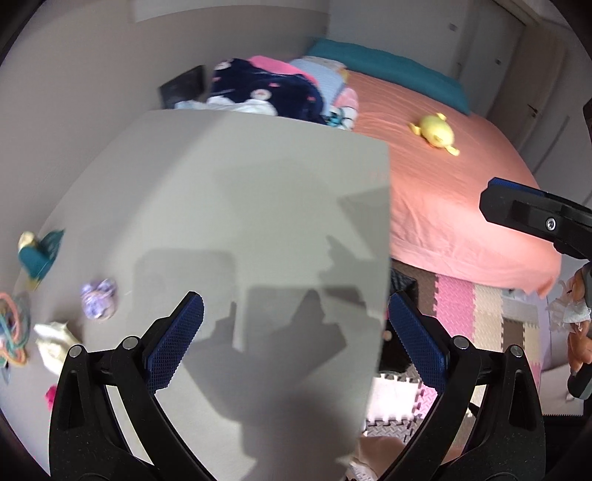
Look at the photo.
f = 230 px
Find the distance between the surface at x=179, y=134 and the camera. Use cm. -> 30 cm
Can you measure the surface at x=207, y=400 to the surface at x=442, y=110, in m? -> 1.88 m
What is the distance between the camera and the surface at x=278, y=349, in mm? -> 159 mm
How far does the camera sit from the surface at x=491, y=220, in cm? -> 8 cm
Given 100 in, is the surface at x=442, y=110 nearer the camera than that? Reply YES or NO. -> YES
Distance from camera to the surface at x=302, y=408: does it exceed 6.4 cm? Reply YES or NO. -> YES
